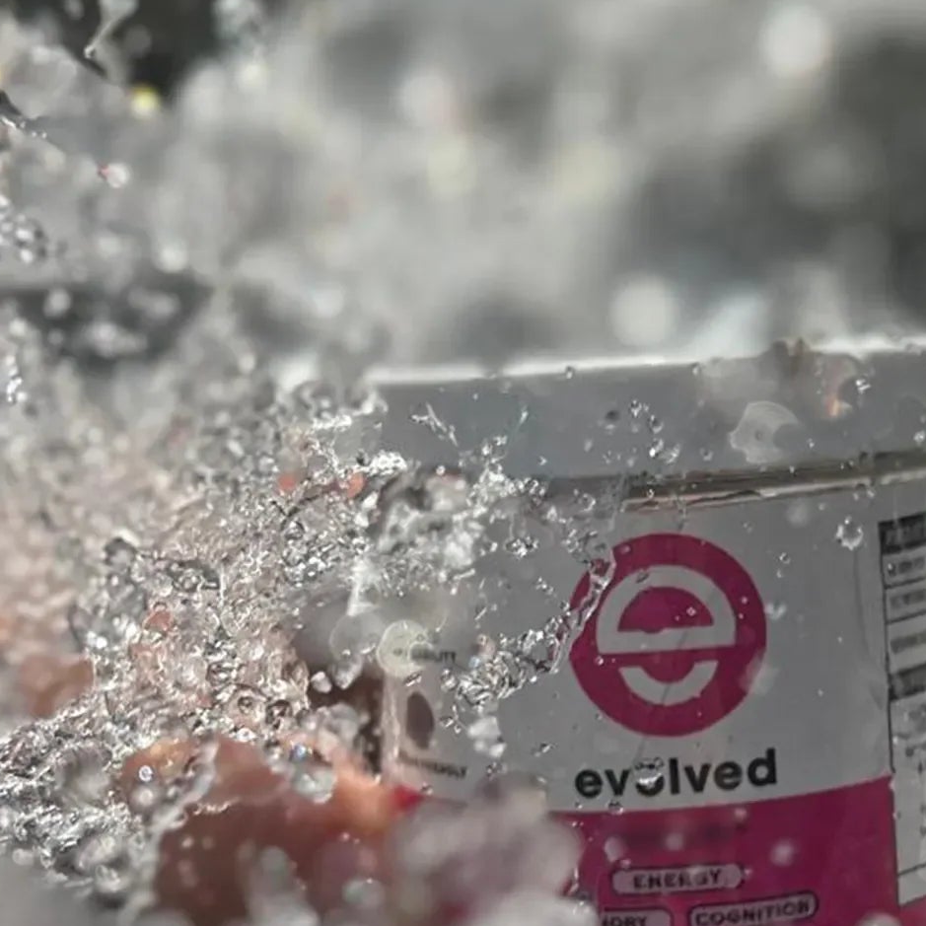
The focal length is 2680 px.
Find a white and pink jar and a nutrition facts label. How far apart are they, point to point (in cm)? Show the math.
White and pink jar: at (711, 649), depth: about 39.2 cm
Nutrition facts label: at (925, 693), depth: about 41.2 cm
Difference in the image plane: about 3.4 cm
Depth difference = 41.2 - 39.2 = 2.0 cm
Total distance = sqrt(difference in the image plane^2 + depth difference^2) = sqrt(3.4^2 + 2.0^2) = 3.9 cm
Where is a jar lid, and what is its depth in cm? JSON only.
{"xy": [671, 411], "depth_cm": 39.0}
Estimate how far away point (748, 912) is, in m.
0.395
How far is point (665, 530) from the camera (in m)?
0.390
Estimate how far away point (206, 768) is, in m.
0.424
